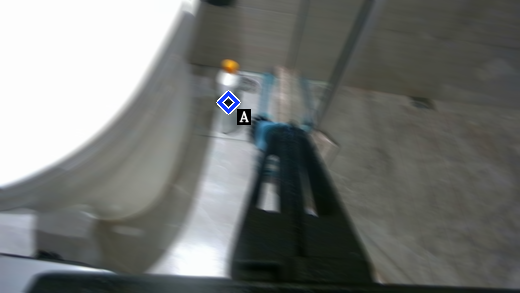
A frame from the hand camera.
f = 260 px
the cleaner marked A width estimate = 6.3 centimetres
